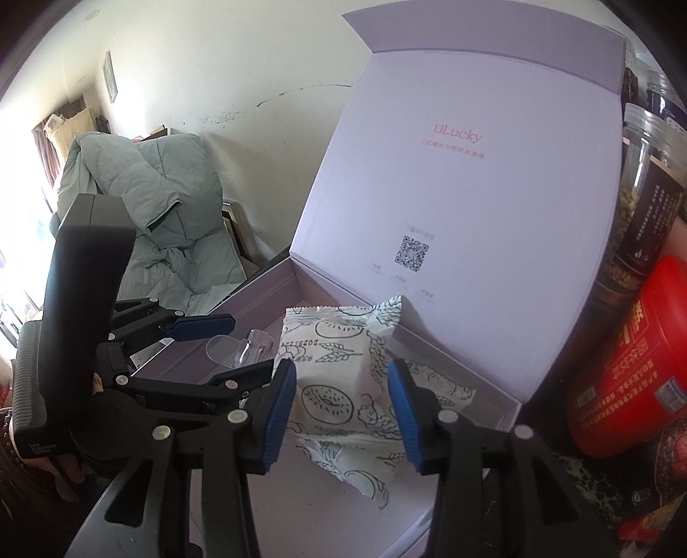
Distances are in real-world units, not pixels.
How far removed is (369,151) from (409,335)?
0.14m

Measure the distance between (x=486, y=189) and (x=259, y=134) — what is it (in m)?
0.51

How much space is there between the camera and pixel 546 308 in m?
0.11

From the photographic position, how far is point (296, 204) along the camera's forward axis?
1.802 feet

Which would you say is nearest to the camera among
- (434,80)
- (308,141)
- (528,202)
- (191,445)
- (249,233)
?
(191,445)

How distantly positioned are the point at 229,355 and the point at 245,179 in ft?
1.86

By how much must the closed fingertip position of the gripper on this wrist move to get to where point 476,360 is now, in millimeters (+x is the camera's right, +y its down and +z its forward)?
(80, 1, 12)

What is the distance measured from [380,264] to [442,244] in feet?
0.15

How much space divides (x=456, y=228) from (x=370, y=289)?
0.07 m

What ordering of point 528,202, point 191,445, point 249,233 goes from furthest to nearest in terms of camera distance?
point 249,233, point 528,202, point 191,445

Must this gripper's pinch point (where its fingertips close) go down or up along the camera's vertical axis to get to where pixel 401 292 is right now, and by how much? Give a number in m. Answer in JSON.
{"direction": "up", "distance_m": 0.040}

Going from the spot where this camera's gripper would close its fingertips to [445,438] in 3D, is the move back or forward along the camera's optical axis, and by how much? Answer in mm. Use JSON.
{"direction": "back", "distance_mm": 62}

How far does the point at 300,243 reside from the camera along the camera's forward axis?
22.8 centimetres

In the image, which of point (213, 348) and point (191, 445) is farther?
point (213, 348)

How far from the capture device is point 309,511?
0.14 m

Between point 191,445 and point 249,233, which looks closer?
point 191,445

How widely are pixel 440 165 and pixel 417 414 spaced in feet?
0.49

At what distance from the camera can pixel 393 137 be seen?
0.17 meters

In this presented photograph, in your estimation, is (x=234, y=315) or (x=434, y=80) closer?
(x=434, y=80)

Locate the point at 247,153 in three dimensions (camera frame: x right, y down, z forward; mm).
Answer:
(-220, -339, 529)

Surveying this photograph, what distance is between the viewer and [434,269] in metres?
0.16

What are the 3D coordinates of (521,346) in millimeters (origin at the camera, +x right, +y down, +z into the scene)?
(103, 28, 123)

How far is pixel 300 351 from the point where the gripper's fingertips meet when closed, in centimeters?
2.7

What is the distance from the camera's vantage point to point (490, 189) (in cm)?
13.0

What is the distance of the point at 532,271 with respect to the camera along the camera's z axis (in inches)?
4.64

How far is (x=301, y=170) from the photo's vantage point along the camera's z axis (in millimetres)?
472

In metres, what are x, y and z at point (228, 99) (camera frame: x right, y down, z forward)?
(-0.258, -0.453, 0.439)
